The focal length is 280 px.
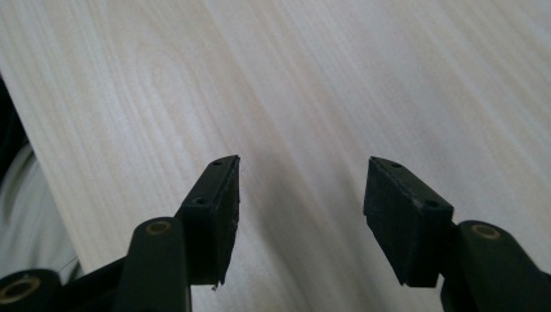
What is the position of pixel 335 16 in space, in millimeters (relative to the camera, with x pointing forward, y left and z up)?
(130, -28, 65)

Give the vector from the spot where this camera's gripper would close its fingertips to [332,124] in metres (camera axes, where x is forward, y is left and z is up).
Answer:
(0.013, -0.017, 0.021)

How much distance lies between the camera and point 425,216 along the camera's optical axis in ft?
0.219

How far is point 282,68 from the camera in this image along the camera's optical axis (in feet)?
0.427

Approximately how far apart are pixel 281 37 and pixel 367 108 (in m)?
0.052

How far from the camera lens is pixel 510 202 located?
0.117 meters

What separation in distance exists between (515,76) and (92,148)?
0.193 metres

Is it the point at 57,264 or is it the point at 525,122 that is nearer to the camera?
the point at 525,122

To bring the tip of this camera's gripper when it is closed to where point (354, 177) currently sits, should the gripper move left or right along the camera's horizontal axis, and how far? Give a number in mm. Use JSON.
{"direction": "right", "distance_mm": 26}

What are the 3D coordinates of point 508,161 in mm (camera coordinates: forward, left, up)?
(118, -99, -3)

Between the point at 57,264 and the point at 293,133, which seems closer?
the point at 293,133

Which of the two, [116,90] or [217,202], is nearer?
[217,202]

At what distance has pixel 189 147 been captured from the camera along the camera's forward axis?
13.0cm

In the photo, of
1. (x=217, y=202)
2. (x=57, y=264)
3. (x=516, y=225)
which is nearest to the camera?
(x=217, y=202)

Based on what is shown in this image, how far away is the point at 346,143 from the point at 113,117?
0.360 feet

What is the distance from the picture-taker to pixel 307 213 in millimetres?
123

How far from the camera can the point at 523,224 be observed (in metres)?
0.116

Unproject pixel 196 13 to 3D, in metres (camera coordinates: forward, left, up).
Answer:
(0.136, 0.038, 0.069)

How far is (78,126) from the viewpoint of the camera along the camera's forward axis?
135 millimetres

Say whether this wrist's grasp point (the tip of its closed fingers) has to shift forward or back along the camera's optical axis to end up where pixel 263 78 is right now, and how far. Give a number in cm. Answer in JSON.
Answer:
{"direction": "forward", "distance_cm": 1.8}

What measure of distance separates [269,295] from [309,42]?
0.115 meters

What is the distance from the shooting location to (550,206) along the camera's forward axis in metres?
0.116

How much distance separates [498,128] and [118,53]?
0.580 feet

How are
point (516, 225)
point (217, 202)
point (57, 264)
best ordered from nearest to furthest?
point (217, 202)
point (516, 225)
point (57, 264)

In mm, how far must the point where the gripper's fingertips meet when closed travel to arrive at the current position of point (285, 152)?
17

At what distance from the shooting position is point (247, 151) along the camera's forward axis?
0.419ft

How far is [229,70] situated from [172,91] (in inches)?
1.14
